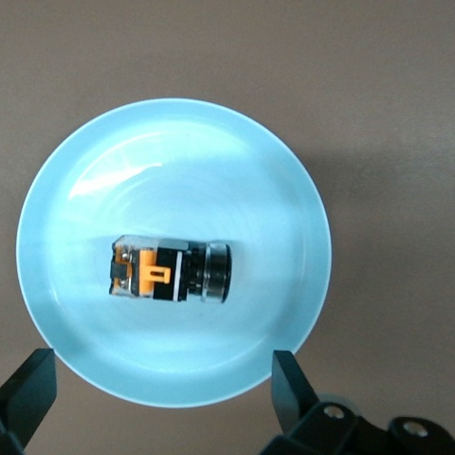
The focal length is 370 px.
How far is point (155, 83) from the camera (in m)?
0.220
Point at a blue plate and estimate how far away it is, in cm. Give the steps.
Location: (189, 170)
Edge pixels: (61, 357), (286, 146)
Size in pixels = √((286 − 61)² + (357 − 146)²) = 308 px
Physical size ≈ 18.5 cm
Distance = focal length × physical size ÷ size in pixels = 370 × 18.5 ÷ 308 = 22.2 cm
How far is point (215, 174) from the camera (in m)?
0.220
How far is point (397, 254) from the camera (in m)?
0.230
